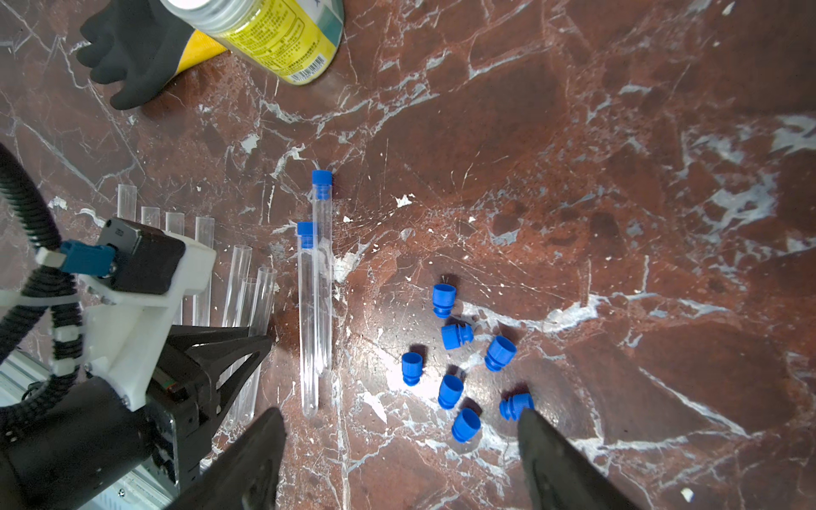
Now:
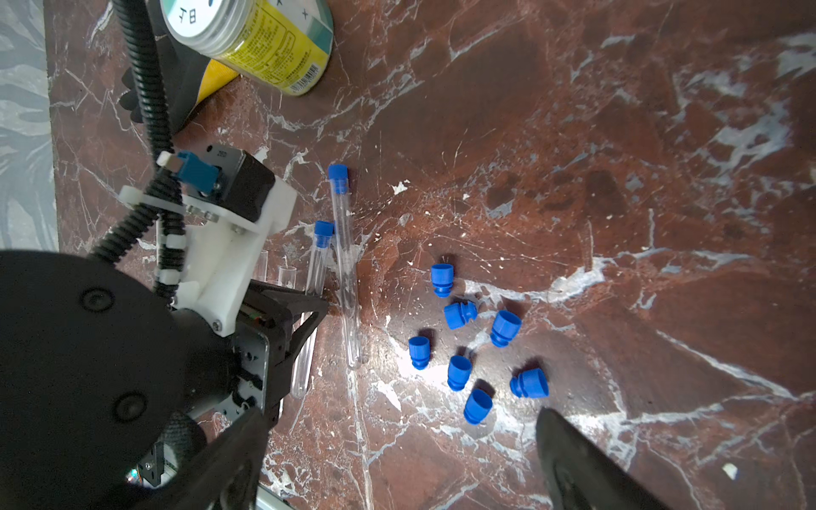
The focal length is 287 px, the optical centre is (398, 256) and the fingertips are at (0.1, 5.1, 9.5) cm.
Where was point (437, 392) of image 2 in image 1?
[425, 407]
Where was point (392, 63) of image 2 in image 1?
[407, 69]
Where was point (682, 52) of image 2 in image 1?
[692, 113]
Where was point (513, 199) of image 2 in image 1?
[519, 229]
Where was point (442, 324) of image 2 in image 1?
[436, 343]
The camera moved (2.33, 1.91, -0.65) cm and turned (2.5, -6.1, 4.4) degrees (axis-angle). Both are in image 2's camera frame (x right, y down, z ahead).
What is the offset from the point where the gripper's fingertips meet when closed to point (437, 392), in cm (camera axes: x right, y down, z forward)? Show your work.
Match in image 1: (425, 407)
Lens distortion: small
With the camera's turn undone = (425, 407) rotated by (-2.5, 6.1, -4.4) degrees = (470, 422)
Disparity in x = 470 - 437 = 33 px
Pixels from centre = 470 - 398 = 72 px
Depth = (focal length * move right - pixels from centre * move ahead) / disparity = (287 * 2.33 - 72 * (-0.65)) / 33 = (668.71 - (-46.8)) / 33 = 715.51 / 33 = 21.7 cm
Right of the camera ~ 2.9 cm
Down from the camera ~ 9.6 cm
From the fingertips = (right, down, depth) - fingertips = (2.9, 9.6, 21.7) - (0.1, 5.1, 9.5) = (2.8, 4.5, 12.2) cm
Would the fingertips close on that exact spot? no
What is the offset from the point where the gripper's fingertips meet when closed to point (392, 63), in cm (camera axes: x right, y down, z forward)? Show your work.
Match in image 1: (407, 69)
Lens distortion: small
With the camera's turn undone = (407, 69) rotated by (-2.5, 6.1, -4.4) degrees = (423, 84)
Disparity in x = 423 - 392 = 31 px
Pixels from centre = 423 - 398 = 25 px
Depth = (focal length * move right - pixels from centre * move ahead) / disparity = (287 * 2.33 - 25 * (-0.65)) / 31 = (668.71 - (-16.25)) / 31 = 684.96 / 31 = 22.1 cm
Right of the camera ~ -0.4 cm
Down from the camera ~ -13.9 cm
From the fingertips = (right, down, depth) - fingertips = (-0.4, -13.9, 22.1) - (0.1, 5.1, 9.5) = (-0.5, -19.0, 12.6) cm
Would the fingertips close on that exact spot? no
